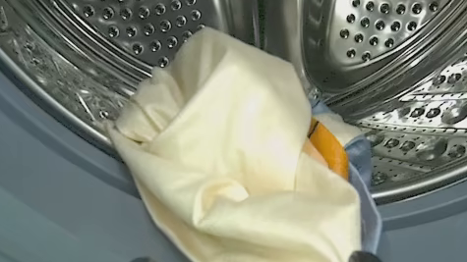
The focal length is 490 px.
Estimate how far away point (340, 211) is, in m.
0.151
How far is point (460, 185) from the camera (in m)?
0.231
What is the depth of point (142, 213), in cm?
19.3
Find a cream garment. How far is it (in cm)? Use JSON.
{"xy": [252, 206], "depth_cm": 15.7}
